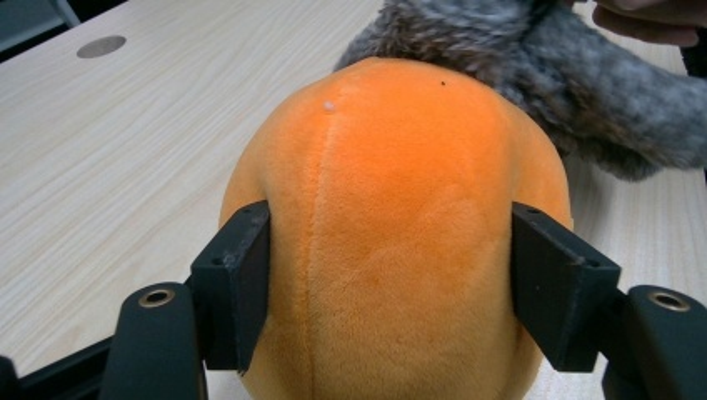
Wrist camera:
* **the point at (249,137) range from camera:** 25.2 centimetres
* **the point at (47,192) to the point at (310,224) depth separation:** 15.7 centimetres
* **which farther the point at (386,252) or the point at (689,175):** the point at (689,175)
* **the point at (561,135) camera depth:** 14.8 centimetres
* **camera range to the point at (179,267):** 18.7 centimetres
